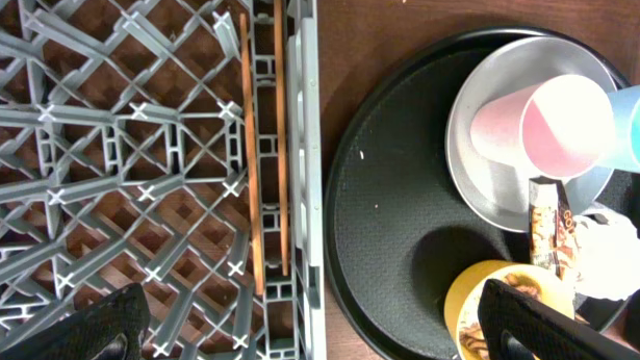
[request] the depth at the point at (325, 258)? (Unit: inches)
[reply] 12.4 inches.
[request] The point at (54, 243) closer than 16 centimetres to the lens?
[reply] Nope.
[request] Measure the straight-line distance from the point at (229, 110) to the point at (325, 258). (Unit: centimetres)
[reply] 15.6 centimetres.
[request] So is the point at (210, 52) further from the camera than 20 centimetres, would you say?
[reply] Yep.
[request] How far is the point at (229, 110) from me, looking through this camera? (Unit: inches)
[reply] 10.5 inches.
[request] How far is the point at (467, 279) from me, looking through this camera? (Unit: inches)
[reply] 13.2 inches.
